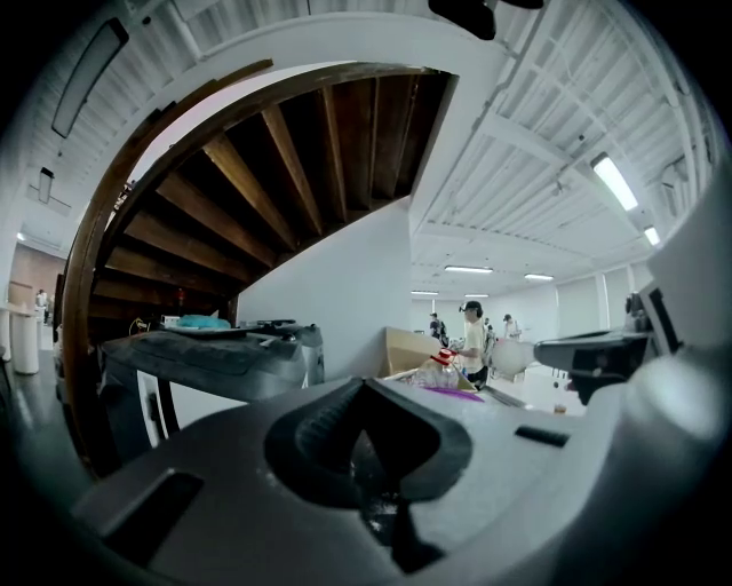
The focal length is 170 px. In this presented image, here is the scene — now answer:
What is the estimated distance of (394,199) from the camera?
1635 millimetres

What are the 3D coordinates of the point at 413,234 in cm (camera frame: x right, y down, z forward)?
(71.9, -83.3, 231.6)

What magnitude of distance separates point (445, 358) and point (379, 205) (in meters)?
1.485

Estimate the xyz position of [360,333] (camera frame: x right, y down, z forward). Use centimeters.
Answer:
(-1.6, 37.3, 154.1)

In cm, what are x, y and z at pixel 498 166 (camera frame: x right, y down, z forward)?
(132.2, -123.4, 119.4)

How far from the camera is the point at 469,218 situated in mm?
2133

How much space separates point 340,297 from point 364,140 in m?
1.231

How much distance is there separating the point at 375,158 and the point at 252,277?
4.943 ft

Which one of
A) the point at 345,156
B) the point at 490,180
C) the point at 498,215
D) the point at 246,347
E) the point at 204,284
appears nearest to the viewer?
the point at 246,347

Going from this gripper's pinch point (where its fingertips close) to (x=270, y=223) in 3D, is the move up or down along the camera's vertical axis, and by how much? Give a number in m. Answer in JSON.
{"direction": "up", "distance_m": 0.521}

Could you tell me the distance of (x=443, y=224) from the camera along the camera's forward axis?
235.7 cm

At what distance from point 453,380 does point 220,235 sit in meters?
1.606

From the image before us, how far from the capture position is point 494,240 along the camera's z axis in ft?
7.897

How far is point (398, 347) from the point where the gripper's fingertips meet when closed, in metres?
1.343

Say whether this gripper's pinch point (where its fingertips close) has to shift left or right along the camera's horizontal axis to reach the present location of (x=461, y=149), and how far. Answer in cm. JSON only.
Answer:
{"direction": "right", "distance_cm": 72.1}

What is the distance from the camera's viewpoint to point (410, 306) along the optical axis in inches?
64.10

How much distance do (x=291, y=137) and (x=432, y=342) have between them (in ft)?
6.057

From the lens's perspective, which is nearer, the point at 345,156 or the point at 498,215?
the point at 345,156

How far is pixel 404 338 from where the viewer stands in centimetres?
147.0

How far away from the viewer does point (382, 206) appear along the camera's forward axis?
5.352ft

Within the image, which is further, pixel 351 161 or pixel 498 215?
pixel 498 215

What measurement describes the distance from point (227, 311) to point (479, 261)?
4689 millimetres

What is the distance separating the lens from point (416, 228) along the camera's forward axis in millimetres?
2160

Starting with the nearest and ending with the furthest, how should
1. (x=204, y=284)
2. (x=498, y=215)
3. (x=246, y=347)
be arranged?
1. (x=246, y=347)
2. (x=204, y=284)
3. (x=498, y=215)

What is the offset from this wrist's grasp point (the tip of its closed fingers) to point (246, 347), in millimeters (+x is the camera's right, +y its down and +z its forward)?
(-314, 91, 284)

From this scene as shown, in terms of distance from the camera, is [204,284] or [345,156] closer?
[345,156]

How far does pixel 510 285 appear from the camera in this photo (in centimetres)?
447.2
